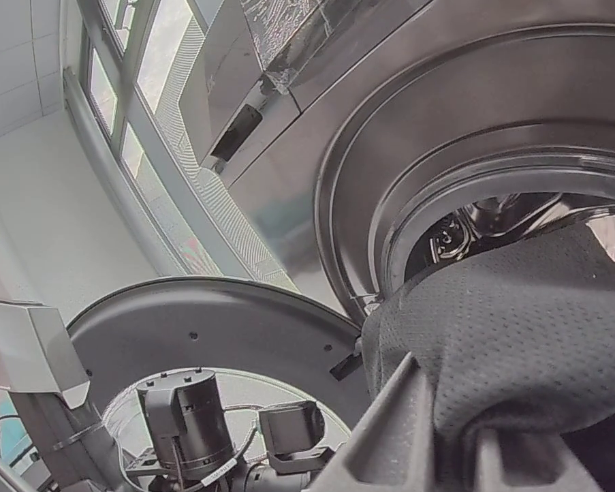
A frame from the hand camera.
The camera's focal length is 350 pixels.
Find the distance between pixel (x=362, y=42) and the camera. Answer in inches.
Around 7.0 inches.
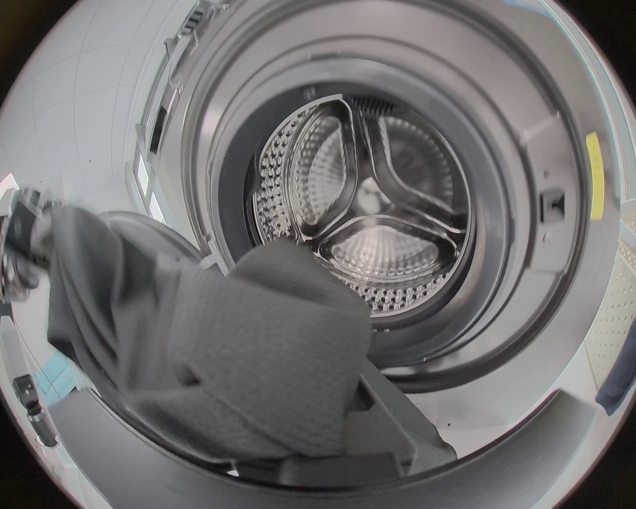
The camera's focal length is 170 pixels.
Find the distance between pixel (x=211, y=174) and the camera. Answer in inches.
Around 6.7 inches.
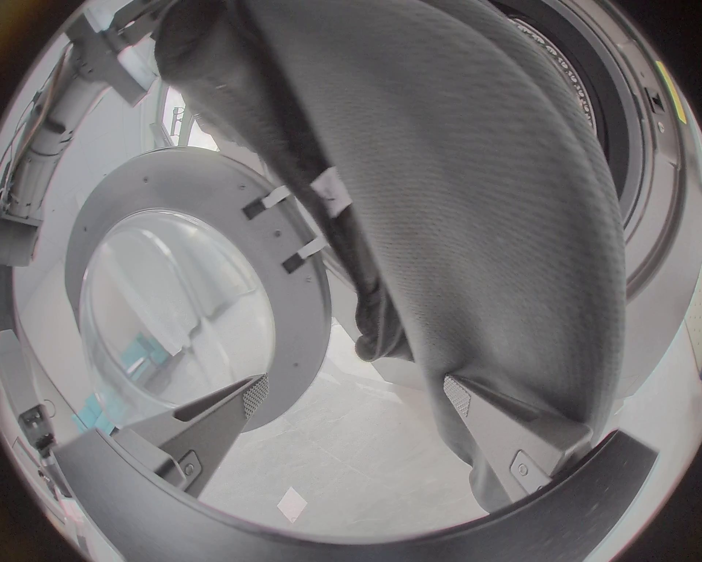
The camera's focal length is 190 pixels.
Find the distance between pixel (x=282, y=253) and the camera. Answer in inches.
Around 8.3 inches.
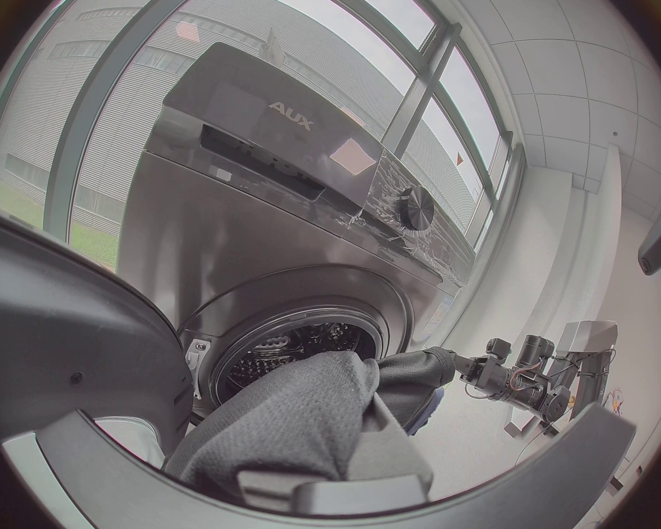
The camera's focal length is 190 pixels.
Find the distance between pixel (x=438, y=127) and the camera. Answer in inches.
Around 43.5 inches.
